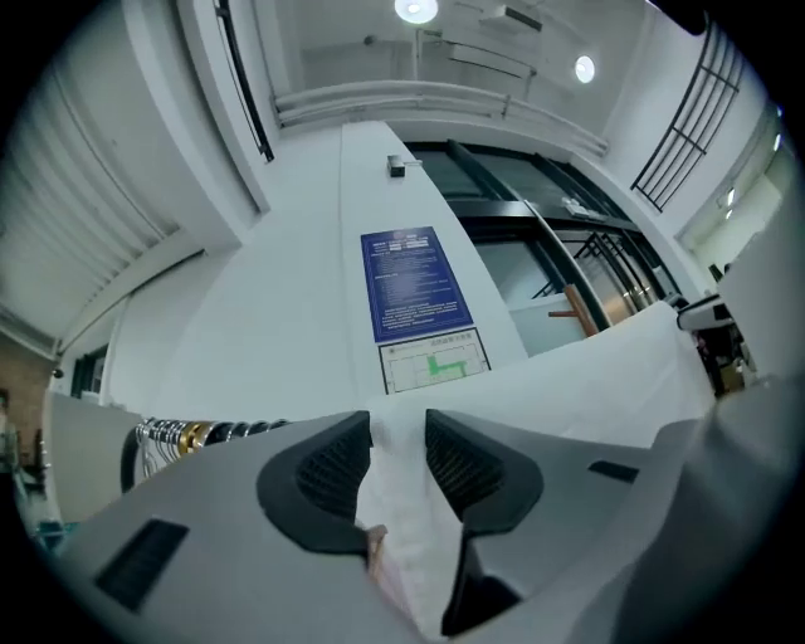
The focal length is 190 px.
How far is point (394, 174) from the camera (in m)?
0.947
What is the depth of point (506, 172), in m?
2.091
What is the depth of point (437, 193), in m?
0.884
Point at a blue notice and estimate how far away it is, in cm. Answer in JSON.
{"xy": [415, 293], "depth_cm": 60.3}
